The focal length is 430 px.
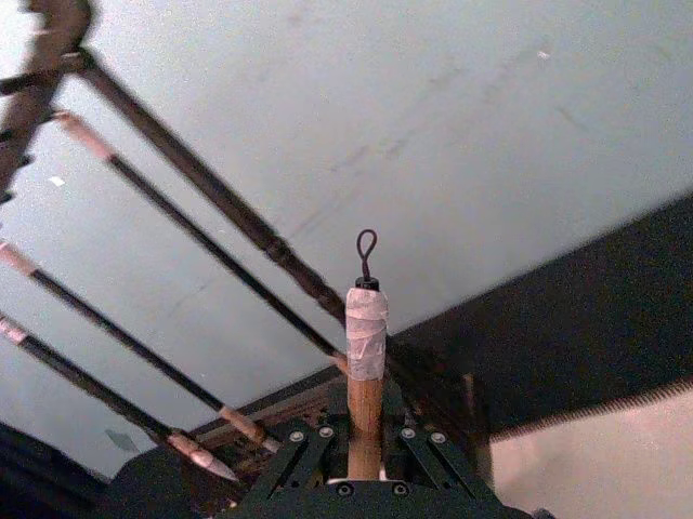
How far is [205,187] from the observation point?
0.674ft

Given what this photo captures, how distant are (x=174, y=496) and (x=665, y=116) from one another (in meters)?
0.70

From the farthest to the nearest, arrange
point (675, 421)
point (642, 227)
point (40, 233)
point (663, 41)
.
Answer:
1. point (40, 233)
2. point (642, 227)
3. point (663, 41)
4. point (675, 421)

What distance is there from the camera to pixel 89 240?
0.48 meters

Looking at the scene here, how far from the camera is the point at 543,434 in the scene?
0.880ft

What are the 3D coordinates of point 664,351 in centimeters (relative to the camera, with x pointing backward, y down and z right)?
(-25.3, 5.5, 19.2)

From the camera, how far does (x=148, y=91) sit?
1.171 ft

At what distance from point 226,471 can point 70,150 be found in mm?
338

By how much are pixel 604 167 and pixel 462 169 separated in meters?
0.10

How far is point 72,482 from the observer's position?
879 millimetres

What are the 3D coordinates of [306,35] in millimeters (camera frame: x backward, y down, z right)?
(-307, -163, -27)

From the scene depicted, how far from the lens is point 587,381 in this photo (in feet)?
0.91

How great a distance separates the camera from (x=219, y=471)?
0.37 meters

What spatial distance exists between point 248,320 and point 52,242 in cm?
24.6

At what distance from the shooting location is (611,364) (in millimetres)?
272

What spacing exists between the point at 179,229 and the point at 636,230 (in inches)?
16.41

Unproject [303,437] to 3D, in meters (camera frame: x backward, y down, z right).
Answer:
(-0.131, 0.055, -0.012)

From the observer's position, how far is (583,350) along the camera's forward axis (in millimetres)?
292

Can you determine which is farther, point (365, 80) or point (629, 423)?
point (365, 80)

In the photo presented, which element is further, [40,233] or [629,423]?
[40,233]

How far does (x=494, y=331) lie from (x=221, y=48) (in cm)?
31.9

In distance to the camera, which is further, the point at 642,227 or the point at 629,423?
the point at 642,227

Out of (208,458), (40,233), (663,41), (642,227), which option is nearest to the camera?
(663,41)
